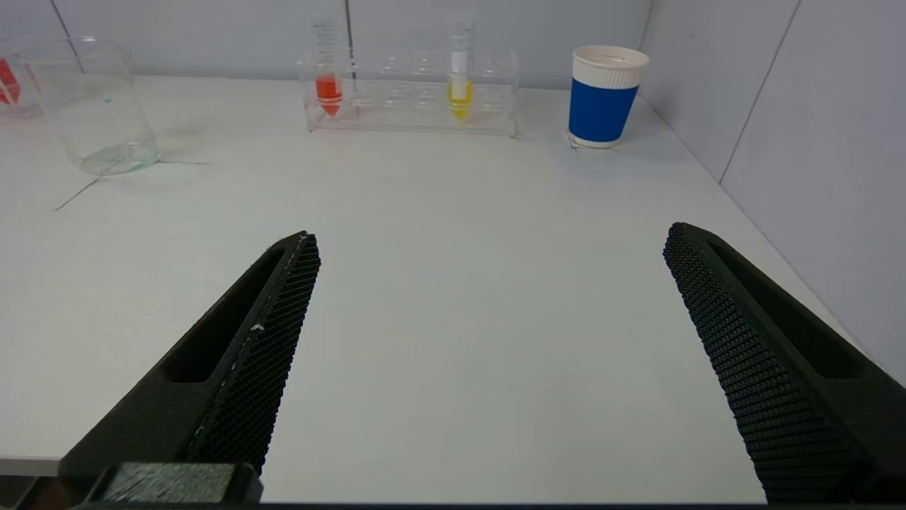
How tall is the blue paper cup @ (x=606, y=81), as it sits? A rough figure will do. 0.09 meters
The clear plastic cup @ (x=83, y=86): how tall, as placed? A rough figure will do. 0.10 meters
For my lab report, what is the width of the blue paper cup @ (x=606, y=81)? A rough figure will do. 0.06 meters
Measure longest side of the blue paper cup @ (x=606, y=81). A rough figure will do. 0.11 meters
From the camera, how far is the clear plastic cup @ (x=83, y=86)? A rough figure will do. 0.39 meters
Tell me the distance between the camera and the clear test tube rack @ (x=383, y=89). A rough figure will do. 0.62 meters
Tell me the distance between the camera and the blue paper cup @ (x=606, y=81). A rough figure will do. 0.45 meters
